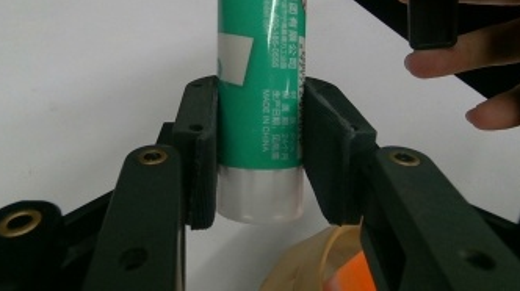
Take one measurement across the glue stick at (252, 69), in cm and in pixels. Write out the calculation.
Actual size ≈ 2.1 cm
Edges: (218, 69), (303, 69)
Size in the image = 303 − 218 = 85 px
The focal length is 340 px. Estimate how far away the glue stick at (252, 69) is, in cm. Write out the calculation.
Depth = focal length × actual size ÷ size in the image = 340 × 2.1 ÷ 85 = 8.4 cm
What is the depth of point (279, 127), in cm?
8.3
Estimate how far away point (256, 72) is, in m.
0.08
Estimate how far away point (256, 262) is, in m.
0.21
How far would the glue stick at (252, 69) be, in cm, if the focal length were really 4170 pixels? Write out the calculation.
Depth = focal length × actual size ÷ size in the image = 4170 × 2.1 ÷ 85 = 103.0 cm
